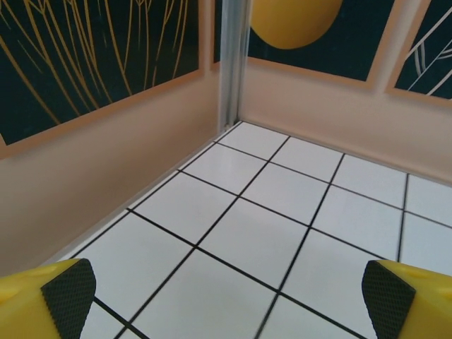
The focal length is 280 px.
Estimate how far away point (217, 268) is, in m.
0.290
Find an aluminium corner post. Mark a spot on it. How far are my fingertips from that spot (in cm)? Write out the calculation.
Where the fingertips would meet: pixel (228, 272), depth ≈ 9.4 cm
Aluminium corner post: pixel (232, 63), depth ≈ 52.1 cm
Ahead = object depth - fingertip depth = 52.1 - 9.4 = 42.7 cm
Right of the fingertips ≈ 1.2 cm
Down from the fingertips ≈ -23.5 cm
Straight-line distance = √(ahead² + right² + down²) = √(42.7² + 1.2² + (-23.5)²) = 48.8 cm
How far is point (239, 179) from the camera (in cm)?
41.1
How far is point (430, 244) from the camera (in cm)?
32.8
